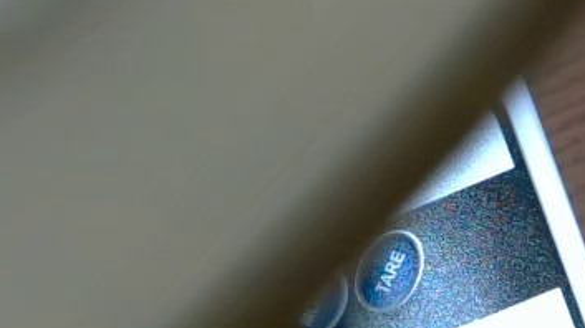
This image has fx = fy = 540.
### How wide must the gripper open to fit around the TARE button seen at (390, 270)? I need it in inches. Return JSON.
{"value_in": 0.4}

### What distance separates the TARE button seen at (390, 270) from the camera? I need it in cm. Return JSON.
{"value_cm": 9.4}

